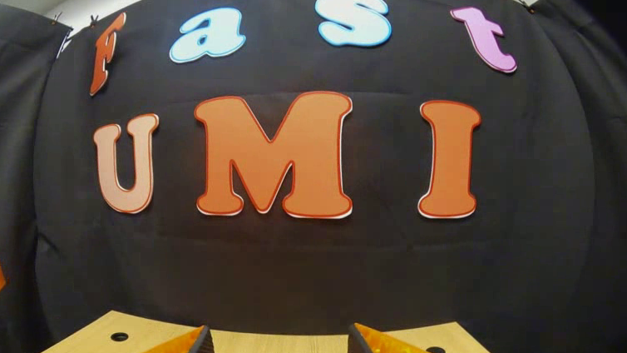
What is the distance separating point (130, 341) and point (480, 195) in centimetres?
100.7

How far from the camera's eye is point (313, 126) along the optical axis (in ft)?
1.887

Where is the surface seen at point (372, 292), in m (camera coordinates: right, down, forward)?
(0.158, 0.324, 0.605)

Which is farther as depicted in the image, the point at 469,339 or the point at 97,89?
the point at 97,89

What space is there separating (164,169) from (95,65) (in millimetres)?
543

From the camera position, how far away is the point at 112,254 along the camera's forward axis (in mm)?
611

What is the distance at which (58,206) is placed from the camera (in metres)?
0.545

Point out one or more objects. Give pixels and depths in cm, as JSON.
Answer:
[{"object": "black cloth wall", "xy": [282, 272], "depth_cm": 59.8}]

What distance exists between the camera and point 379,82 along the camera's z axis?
57.4 centimetres

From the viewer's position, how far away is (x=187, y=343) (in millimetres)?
100

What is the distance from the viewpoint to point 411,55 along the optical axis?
1.878ft

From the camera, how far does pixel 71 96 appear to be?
1.804ft

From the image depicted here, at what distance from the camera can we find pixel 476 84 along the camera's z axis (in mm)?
572

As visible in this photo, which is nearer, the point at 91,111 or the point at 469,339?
the point at 469,339

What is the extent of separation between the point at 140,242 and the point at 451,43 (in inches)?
41.52

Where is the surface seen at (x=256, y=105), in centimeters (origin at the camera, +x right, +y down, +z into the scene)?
(-12.3, -18.5, 57.6)

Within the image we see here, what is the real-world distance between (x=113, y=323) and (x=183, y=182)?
54.8cm
